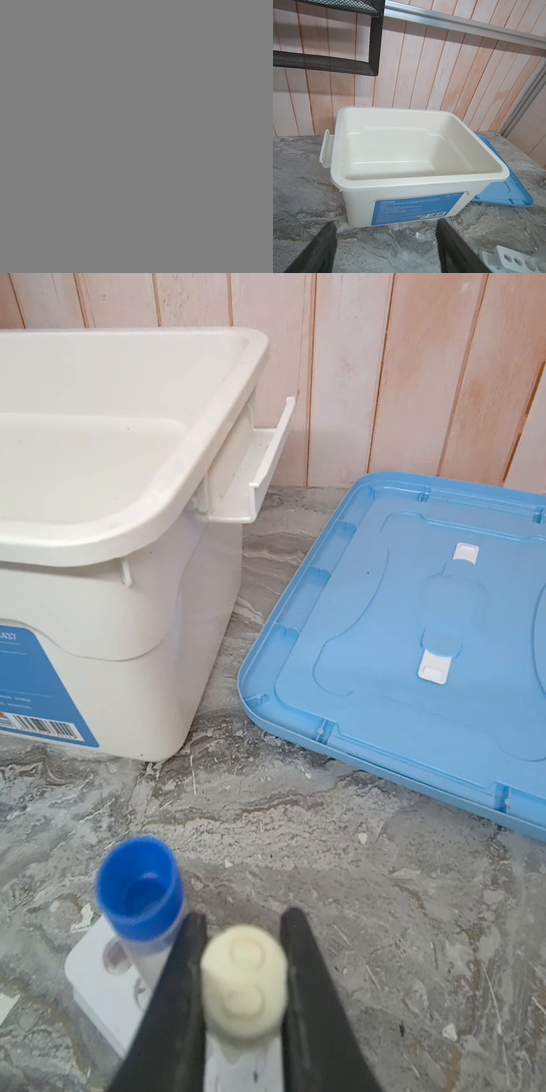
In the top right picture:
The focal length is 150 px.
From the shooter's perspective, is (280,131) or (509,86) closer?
(280,131)

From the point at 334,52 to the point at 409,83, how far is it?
258 millimetres

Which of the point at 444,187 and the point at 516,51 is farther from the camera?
the point at 516,51

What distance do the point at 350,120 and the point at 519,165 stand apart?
2.185 ft

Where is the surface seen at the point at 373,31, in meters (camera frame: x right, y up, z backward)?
(-0.087, 0.226, -0.349)

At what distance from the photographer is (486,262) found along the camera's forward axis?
0.335 m

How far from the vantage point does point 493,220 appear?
43.8 centimetres

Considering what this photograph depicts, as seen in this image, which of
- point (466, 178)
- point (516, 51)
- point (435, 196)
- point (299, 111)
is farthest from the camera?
point (516, 51)

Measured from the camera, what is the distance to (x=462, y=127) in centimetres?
42.6

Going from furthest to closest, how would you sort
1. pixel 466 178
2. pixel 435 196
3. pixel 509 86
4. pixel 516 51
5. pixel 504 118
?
pixel 504 118
pixel 509 86
pixel 516 51
pixel 435 196
pixel 466 178

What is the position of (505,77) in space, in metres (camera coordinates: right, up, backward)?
(0.386, 0.224, -0.710)

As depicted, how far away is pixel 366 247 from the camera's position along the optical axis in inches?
11.67

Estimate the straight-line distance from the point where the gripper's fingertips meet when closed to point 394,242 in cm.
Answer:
27.9

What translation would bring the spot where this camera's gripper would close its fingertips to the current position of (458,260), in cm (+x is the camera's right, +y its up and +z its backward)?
(3.6, 0.4, 2.3)

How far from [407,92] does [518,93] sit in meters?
0.545

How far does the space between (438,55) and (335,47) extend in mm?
331

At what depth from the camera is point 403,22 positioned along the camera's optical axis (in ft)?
1.473

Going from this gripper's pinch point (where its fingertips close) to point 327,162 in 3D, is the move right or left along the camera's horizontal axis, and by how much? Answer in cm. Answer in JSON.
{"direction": "left", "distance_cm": 13.1}

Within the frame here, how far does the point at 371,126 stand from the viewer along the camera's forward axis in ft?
1.342

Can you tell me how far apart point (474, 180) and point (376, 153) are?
279 mm

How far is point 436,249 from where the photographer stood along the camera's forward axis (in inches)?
13.29

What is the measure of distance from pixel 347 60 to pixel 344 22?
10.8 centimetres

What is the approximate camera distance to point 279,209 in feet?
0.970

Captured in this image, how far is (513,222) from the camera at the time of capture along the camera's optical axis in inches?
17.78

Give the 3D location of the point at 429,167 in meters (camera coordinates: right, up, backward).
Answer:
(0.060, -0.097, -0.521)

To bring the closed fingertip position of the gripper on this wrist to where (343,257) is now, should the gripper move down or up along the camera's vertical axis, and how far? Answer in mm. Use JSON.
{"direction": "down", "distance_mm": 164}

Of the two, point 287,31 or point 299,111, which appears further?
point 299,111
